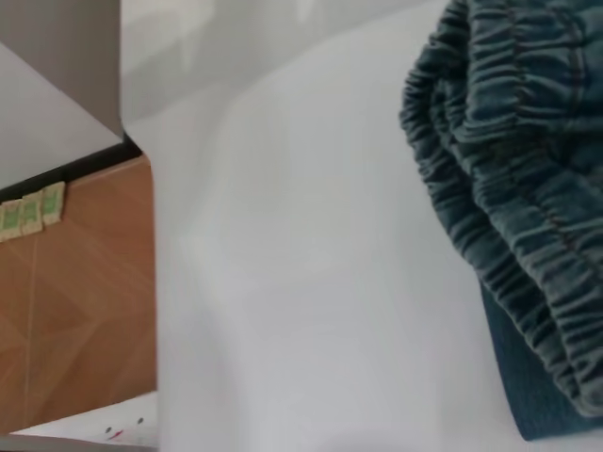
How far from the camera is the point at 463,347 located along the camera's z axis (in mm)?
268

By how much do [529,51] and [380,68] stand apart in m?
0.15

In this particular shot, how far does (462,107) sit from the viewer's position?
0.743 ft

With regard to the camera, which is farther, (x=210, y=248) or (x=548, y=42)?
(x=210, y=248)

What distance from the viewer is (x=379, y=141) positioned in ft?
1.07

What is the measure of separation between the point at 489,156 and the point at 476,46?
0.132ft

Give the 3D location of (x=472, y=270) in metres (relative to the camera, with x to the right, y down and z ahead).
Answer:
(0.080, 0.021, 0.278)

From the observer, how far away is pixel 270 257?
1.060ft

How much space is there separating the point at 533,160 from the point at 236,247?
178 millimetres

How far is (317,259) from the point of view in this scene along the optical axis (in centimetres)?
31.2

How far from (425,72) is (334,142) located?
110 millimetres

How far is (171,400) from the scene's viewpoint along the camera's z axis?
1.019ft

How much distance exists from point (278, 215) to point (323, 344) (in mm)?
82

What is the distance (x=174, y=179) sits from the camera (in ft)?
1.22

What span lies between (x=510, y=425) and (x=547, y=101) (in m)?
0.14

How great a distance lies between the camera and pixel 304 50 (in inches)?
14.78

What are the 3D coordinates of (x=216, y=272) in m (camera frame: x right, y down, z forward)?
(-0.053, 0.026, 0.332)

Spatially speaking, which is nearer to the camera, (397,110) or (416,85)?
(416,85)

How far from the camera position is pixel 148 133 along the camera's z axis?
0.40 metres

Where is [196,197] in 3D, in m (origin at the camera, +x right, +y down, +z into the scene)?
(-0.070, -0.019, 0.359)
